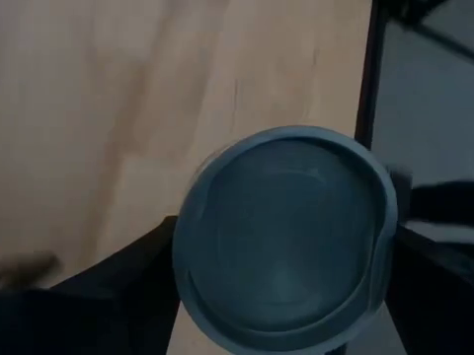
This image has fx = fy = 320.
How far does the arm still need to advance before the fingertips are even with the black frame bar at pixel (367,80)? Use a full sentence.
The black frame bar at pixel (367,80) lies ahead of the gripper tips, along the gripper axis, by 0.250 m.
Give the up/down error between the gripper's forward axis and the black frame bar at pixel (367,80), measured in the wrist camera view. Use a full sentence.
The end-effector-frame vertical offset from the gripper line to the black frame bar at pixel (367,80) comes out to 0.040 m up.
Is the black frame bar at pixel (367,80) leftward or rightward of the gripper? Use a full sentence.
The lateral correction needed for the black frame bar at pixel (367,80) is to the right.
